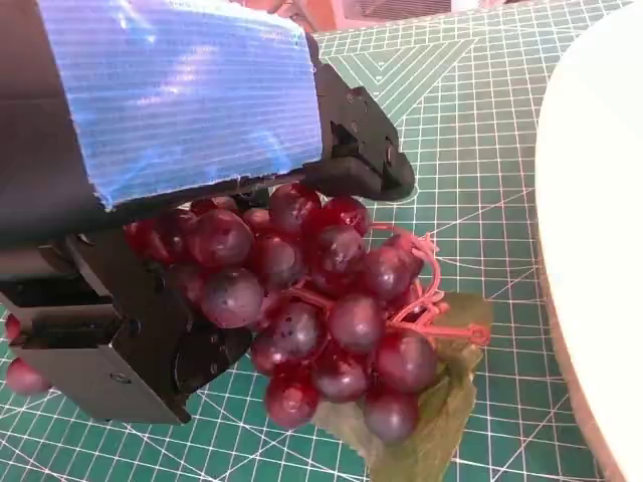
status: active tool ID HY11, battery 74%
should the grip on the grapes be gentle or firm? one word Gentle
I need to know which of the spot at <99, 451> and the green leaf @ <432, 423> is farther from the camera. Probably the spot at <99, 451>.
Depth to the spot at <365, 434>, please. I'd estimate 5.0in.
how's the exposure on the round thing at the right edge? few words Very bright, looks blown out
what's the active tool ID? The active tool ID is HY11.
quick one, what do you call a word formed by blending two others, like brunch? A word like that is called a portmanteau.
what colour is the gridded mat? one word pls Green
